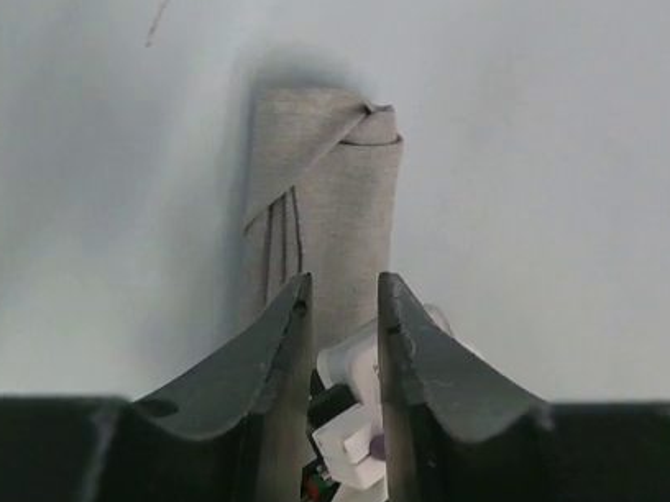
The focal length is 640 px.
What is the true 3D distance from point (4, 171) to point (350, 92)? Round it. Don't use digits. Eighteen centimetres
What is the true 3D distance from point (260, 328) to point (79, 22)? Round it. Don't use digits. Twenty-three centimetres
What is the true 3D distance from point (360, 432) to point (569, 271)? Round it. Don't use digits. Thirty-two centimetres
